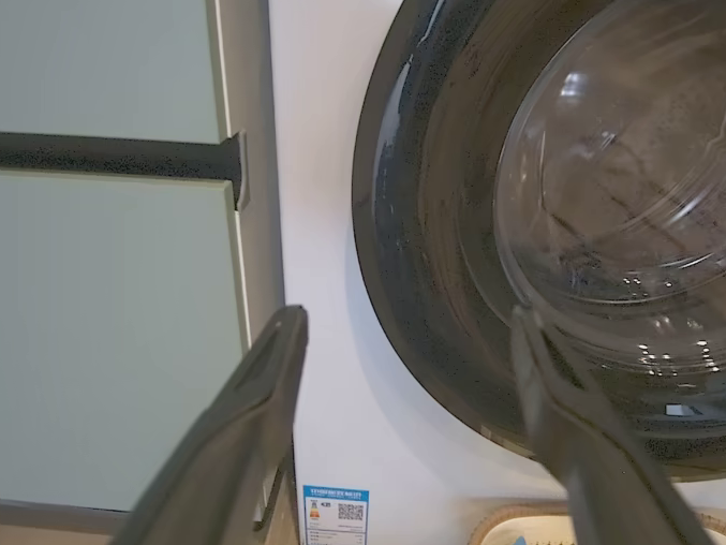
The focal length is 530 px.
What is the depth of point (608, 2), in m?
0.309
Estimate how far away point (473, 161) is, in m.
0.348
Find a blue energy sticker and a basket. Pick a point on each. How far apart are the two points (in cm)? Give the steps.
Blue energy sticker: at (334, 504), depth ≈ 54.3 cm
Basket: at (538, 524), depth ≈ 51.8 cm
Difference across the image ≈ 20.4 cm
Depth difference = 54.3 - 51.8 = 2.5 cm
Total distance = sqrt(difference across the image^2 + depth difference^2) = sqrt(20.4^2 + 2.5^2) = 20.6 cm
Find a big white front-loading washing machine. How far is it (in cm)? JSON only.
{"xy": [686, 107], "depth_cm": 35.1}
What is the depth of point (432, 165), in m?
0.338
